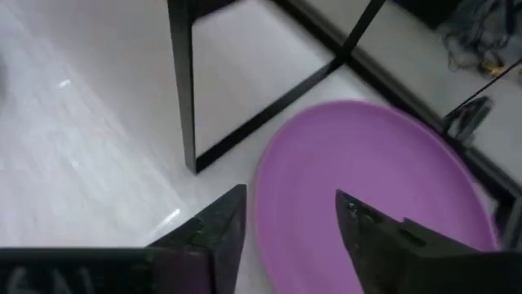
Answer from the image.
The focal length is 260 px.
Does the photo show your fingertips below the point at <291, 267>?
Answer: No.
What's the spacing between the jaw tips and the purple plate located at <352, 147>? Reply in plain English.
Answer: My estimate: 14.1cm.
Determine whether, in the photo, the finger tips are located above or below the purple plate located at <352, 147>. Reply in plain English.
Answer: The finger tips appear below the purple plate located at <352, 147> in the photo.
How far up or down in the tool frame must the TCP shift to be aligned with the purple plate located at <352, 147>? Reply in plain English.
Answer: Move 2.4cm down.
